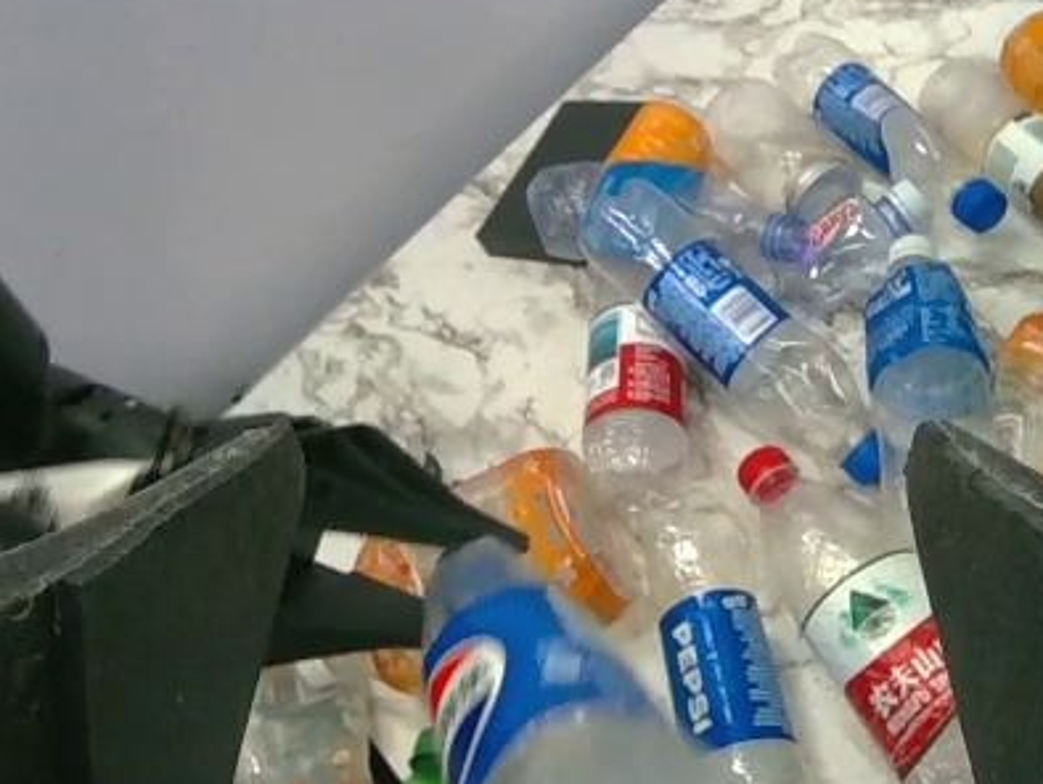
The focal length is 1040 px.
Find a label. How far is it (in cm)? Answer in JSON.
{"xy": [724, 682], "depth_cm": 49.0}
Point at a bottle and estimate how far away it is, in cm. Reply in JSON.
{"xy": [1023, 152], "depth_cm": 63.5}
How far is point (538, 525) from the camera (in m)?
0.570
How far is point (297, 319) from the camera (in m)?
0.923
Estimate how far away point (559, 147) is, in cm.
87.2
